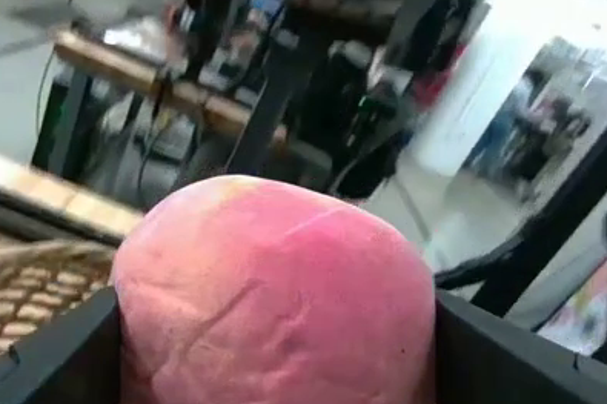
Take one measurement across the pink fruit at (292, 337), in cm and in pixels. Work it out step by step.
Actual size: about 5.8 cm
Edges: (125, 337), (432, 337)
Size in pixels = 432 - 125 = 307 px
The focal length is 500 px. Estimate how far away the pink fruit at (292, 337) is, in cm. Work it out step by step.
Distance from the camera = focal length * actual size / size in pixels = 500 * 5.8 / 307 = 9.4 cm
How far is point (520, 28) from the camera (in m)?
4.426
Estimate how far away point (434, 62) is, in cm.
33.8
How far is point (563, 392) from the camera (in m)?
0.065
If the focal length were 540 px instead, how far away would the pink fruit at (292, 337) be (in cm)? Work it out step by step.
Distance from the camera = focal length * actual size / size in pixels = 540 * 5.8 / 307 = 10.2 cm
